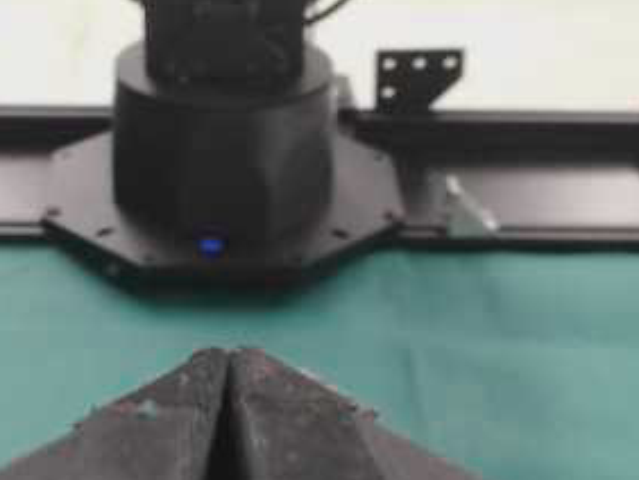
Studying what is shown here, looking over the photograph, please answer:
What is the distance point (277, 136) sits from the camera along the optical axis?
0.776 meters

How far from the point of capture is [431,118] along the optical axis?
0.968 metres

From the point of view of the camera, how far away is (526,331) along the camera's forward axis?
74.7 cm

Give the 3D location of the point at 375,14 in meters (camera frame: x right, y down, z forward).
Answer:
(0.126, -0.517, 3.383)

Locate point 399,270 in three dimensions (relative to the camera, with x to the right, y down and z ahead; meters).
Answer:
(0.044, 0.017, 0.798)

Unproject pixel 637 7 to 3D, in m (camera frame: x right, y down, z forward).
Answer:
(0.748, -0.545, 3.514)

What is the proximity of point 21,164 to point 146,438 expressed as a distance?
0.826m

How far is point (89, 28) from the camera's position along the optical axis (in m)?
3.324

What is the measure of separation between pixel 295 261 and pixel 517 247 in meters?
0.138

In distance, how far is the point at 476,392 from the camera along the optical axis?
2.281ft

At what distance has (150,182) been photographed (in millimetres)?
780

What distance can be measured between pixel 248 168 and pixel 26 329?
0.481 feet

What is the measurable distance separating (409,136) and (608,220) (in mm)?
152

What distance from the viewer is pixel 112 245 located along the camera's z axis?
76.2 centimetres

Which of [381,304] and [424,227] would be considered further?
[424,227]

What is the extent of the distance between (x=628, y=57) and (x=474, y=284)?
252.0cm

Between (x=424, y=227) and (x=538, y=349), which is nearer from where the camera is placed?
(x=538, y=349)

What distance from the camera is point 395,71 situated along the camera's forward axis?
96.9 cm

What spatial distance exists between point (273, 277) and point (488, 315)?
0.114m

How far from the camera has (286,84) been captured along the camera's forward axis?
784 millimetres
